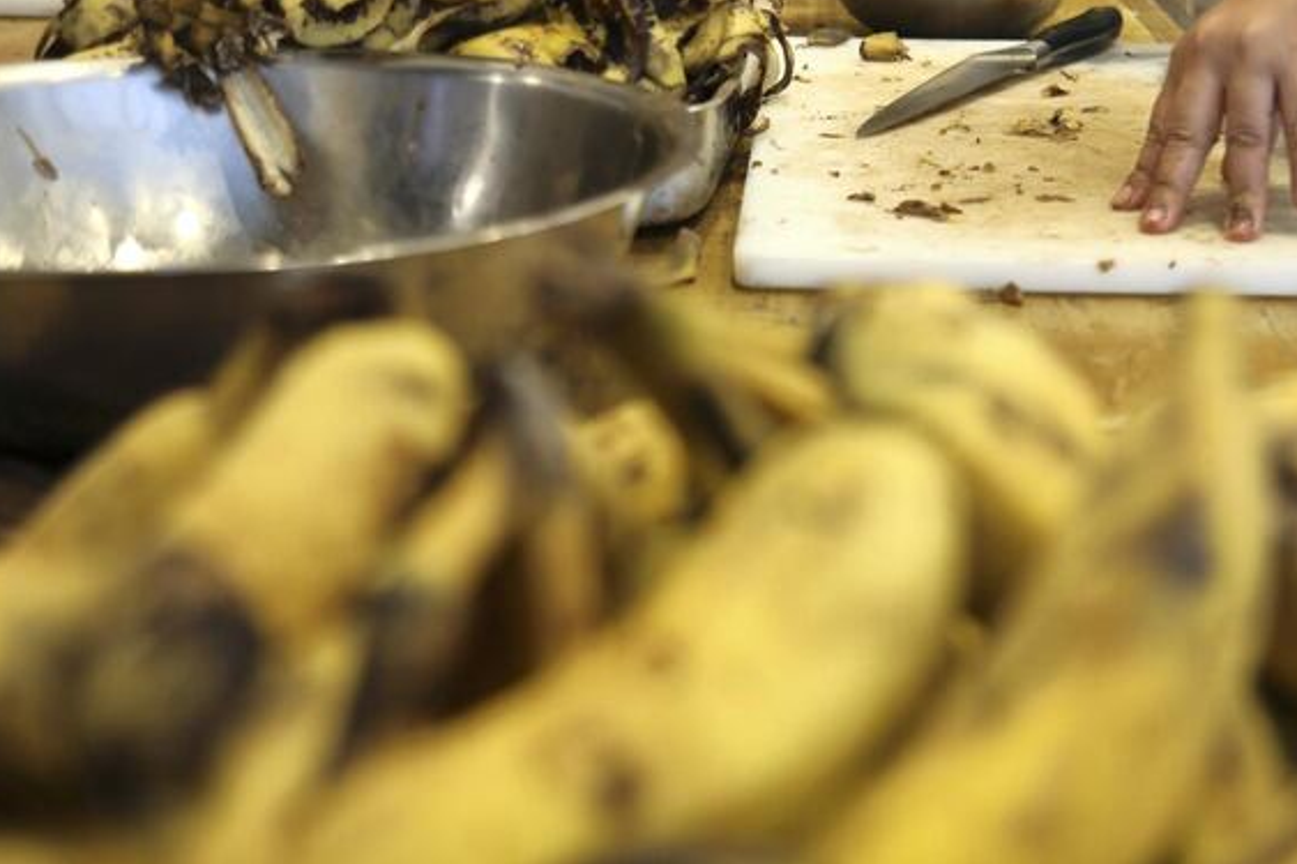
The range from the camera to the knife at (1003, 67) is 160.3 centimetres.
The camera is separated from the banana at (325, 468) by 77.8 centimetres.
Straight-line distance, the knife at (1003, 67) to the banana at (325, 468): 88.3 centimetres.
